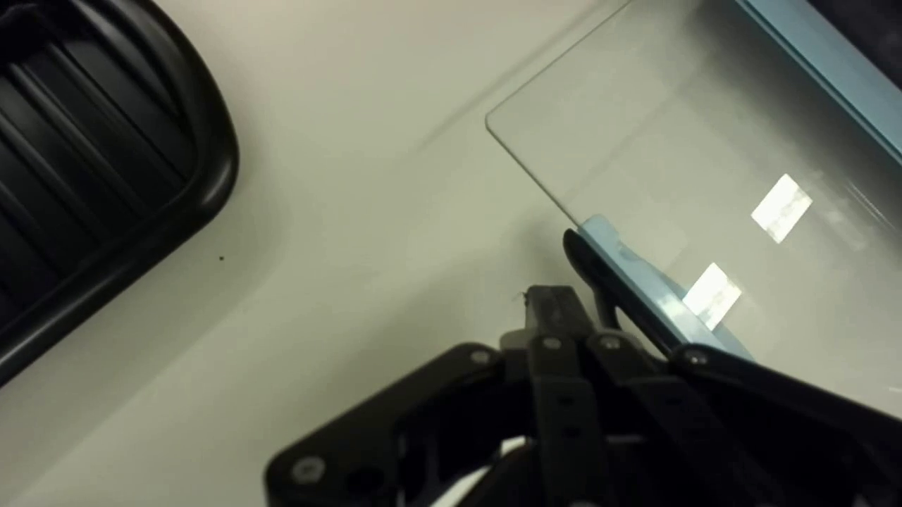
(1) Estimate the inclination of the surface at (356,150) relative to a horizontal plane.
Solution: Around 0 degrees
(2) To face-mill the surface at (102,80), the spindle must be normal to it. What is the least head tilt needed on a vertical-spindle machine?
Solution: Around 7 degrees
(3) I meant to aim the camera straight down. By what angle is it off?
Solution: Around 13 degrees
